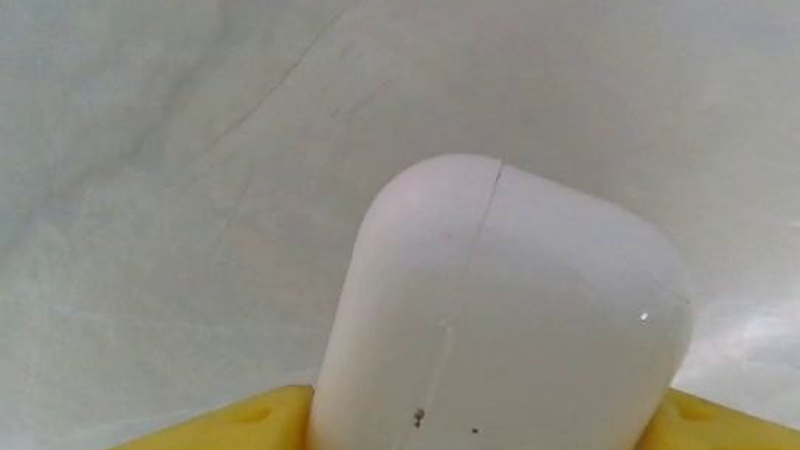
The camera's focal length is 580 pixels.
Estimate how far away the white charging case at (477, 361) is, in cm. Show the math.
True size ≈ 4.1 cm
Edge pixels: (339, 308), (643, 425)
Size in the image = √((643 - 339)² + (425 - 308)²) = 326 px
Distance = focal length · true size / size in the image = 580 · 4.1 / 326 = 7.3 cm
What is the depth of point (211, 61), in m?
0.116
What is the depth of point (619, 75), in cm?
11.1
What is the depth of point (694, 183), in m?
0.114
